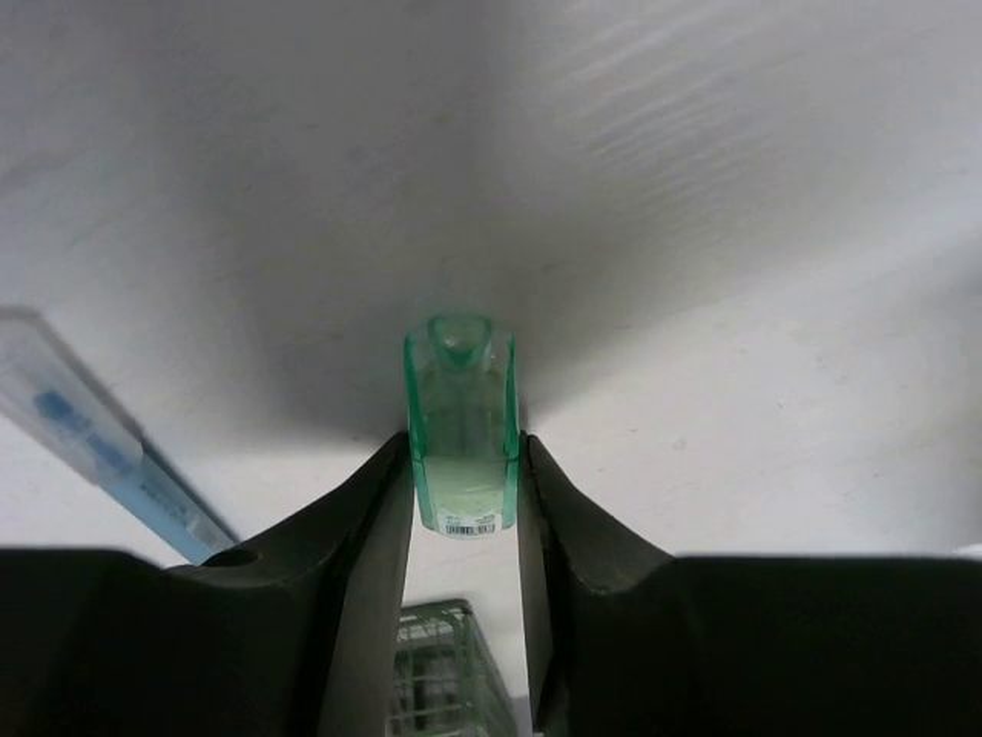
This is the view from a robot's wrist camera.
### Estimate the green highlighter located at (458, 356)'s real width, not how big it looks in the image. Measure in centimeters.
approximately 2.3 cm

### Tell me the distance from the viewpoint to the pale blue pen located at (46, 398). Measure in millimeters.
approximately 112 mm

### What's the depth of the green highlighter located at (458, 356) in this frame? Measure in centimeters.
approximately 12.1 cm

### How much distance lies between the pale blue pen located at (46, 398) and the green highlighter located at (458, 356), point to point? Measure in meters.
approximately 0.078 m

